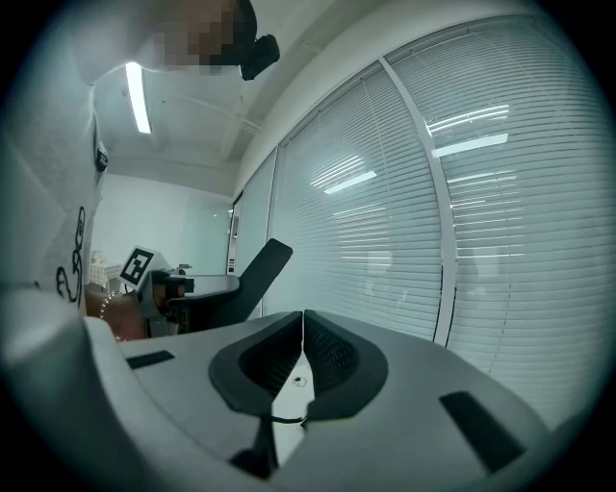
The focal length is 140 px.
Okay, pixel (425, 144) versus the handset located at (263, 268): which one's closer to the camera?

the handset located at (263, 268)

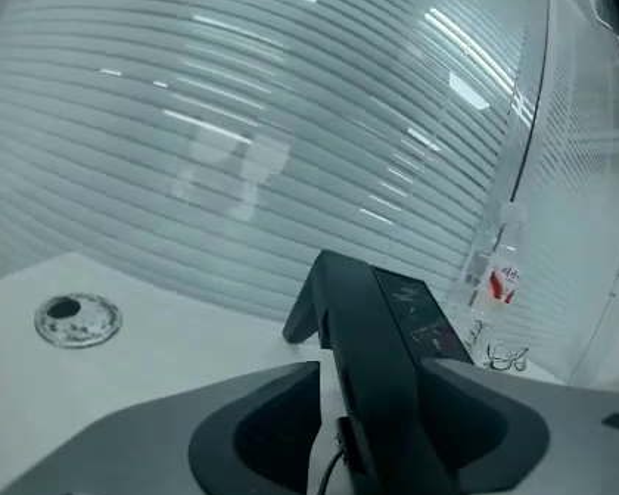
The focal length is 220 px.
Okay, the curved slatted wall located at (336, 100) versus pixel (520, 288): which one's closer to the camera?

the curved slatted wall located at (336, 100)

